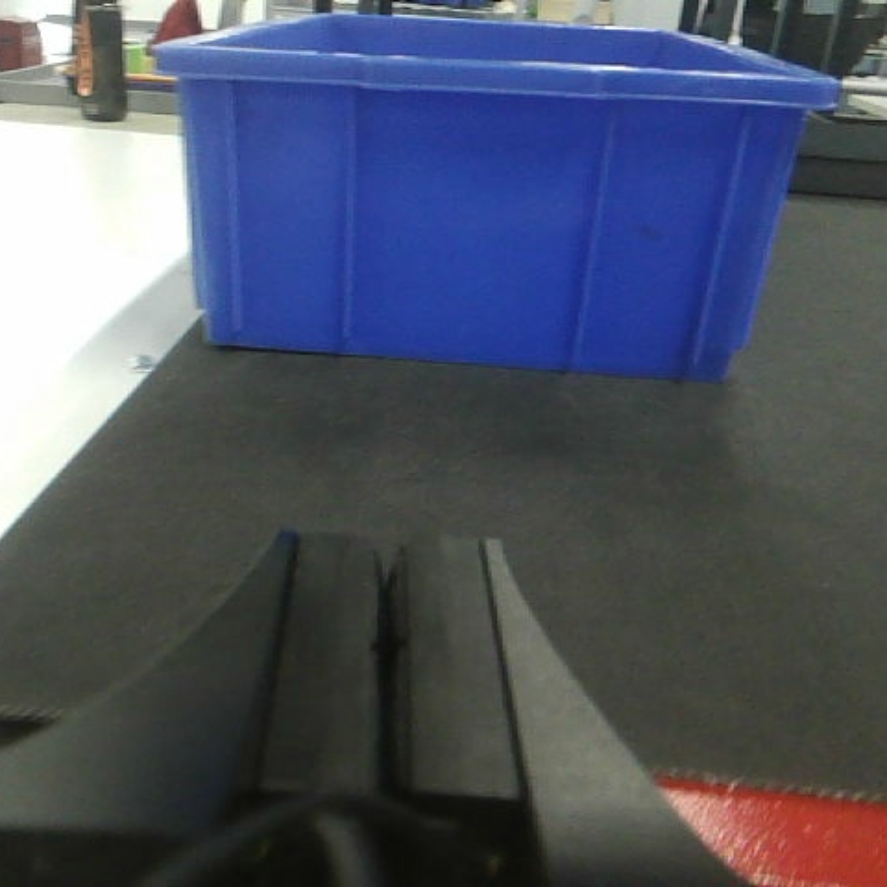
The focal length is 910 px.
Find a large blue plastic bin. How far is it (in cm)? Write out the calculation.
Position in the image: (431, 189)
Edge pixels: (189, 170), (779, 213)
Size in the image = √((779 - 189)² + (213 - 170)²) = 592 px
True size ≈ 32.0 cm
Depth = focal length × true size / size in the image = 910 × 32.0 / 592 = 49.2 cm
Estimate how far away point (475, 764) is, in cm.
7.8
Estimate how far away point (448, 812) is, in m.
0.073
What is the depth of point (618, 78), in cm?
45.4
